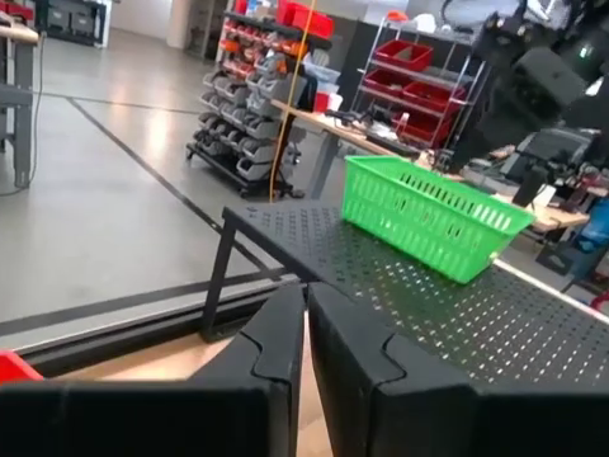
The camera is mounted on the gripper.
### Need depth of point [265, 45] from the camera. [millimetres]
2915 millimetres.

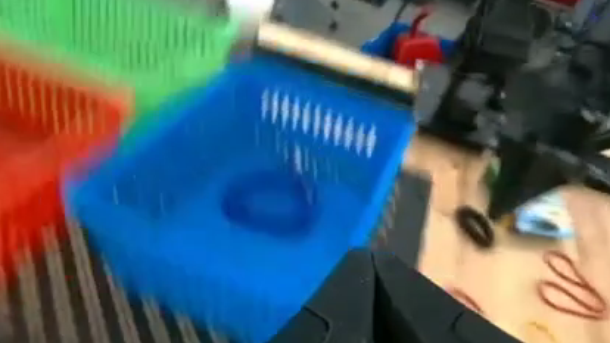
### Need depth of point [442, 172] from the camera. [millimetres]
583 millimetres.

